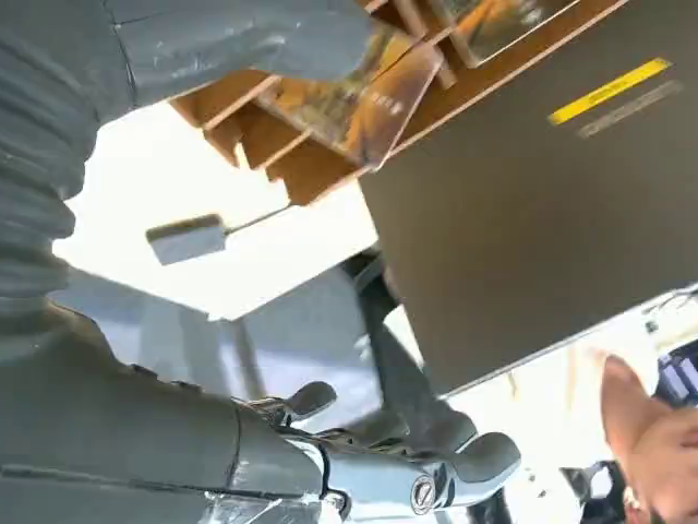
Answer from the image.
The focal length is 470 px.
Estimate depth: the tilted card at (357, 98).
20.5 cm
Estimate depth: the spot at pixel (98, 229).
40.3 cm
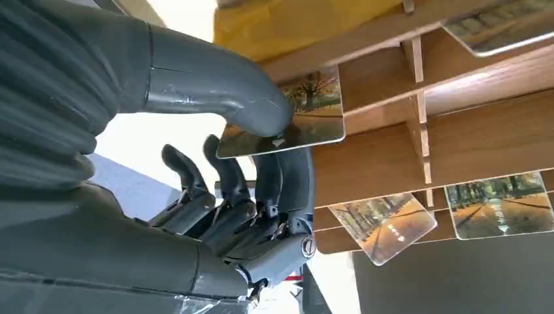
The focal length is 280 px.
Estimate depth: the spot at pixel (362, 182).
20.4 cm
Estimate depth: the spot at pixel (362, 279).
29.9 cm
